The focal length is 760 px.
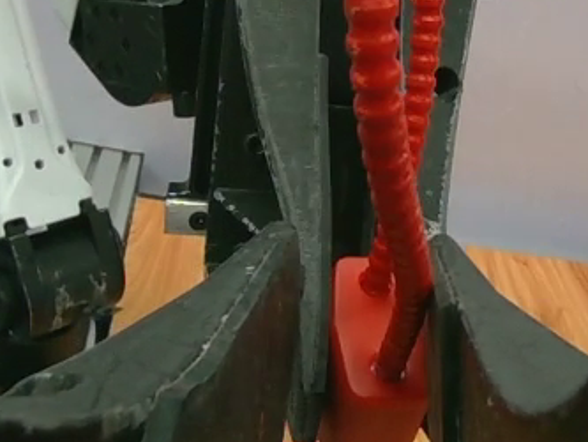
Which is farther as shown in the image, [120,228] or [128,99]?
[120,228]

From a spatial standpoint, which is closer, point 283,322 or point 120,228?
point 283,322

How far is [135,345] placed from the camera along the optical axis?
0.302ft

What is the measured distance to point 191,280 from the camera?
27.88 inches

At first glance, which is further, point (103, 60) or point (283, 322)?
point (103, 60)

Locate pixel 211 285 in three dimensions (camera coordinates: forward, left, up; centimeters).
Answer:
(11.3, 1.2, -0.9)

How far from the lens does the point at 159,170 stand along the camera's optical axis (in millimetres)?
853

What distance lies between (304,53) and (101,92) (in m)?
0.660

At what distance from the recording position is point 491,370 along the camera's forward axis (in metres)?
0.078

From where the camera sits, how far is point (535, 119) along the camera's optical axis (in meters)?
0.824

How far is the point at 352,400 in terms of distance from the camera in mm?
135

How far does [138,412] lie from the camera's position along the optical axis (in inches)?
2.55

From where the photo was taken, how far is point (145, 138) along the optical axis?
830mm

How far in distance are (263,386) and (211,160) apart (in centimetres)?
10.5

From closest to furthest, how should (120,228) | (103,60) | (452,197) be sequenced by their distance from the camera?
(103,60) < (120,228) < (452,197)

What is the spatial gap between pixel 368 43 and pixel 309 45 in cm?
7.3

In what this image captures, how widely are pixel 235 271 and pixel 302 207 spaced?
0.042m

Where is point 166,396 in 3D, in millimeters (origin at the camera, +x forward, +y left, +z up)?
(72, 11, -16)

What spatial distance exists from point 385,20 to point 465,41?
0.086 metres

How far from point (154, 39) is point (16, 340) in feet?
0.907

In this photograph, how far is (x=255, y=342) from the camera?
0.356 feet

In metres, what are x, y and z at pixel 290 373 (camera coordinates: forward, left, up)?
(0.146, 0.000, -0.028)

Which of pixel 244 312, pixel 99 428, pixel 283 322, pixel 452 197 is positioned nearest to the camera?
pixel 99 428
